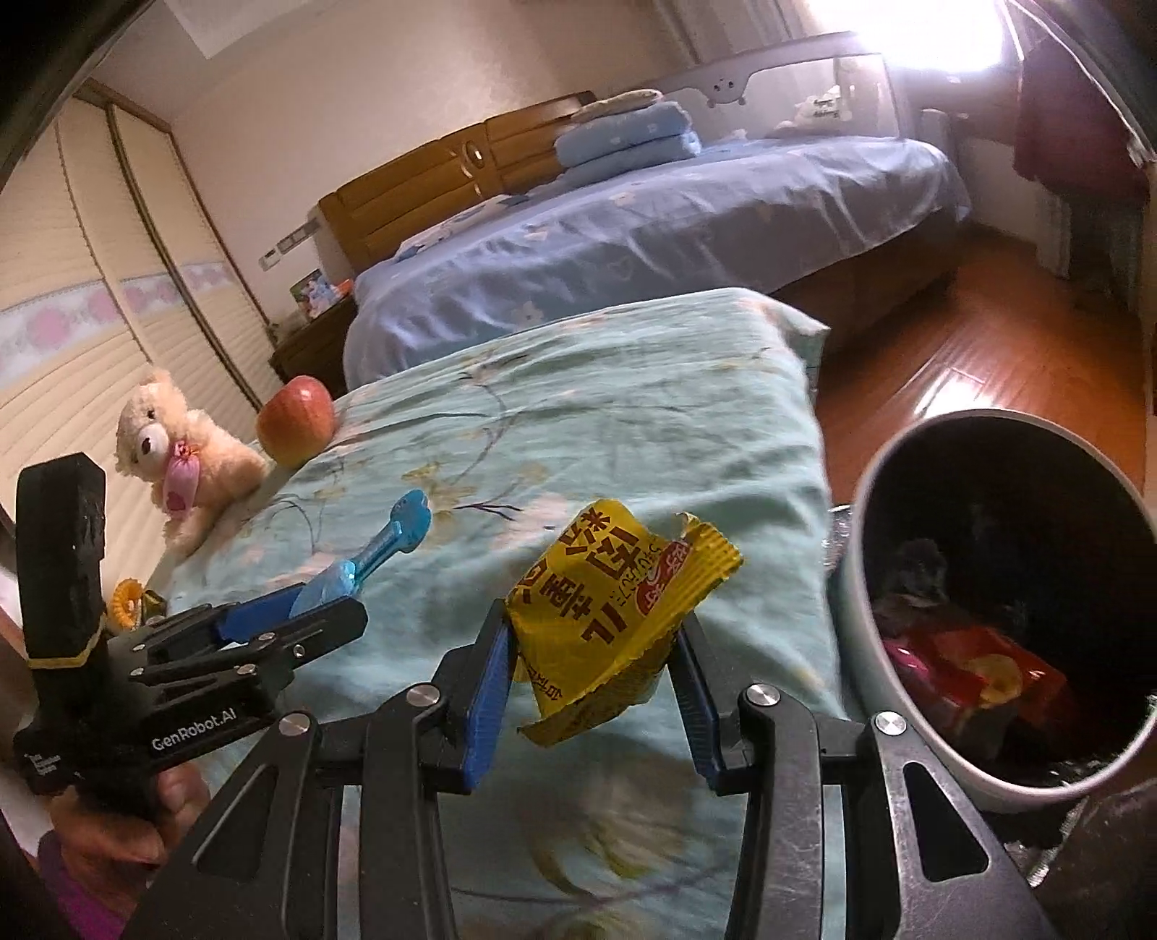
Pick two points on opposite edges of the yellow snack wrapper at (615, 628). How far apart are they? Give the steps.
Physical size ≈ 4.0 cm
Edges: (529, 569), (665, 663)
Size in the image = √((665 − 529)² + (663 − 569)²) = 165 px
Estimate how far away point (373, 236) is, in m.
1.838
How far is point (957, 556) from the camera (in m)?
0.201
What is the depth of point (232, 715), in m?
0.090
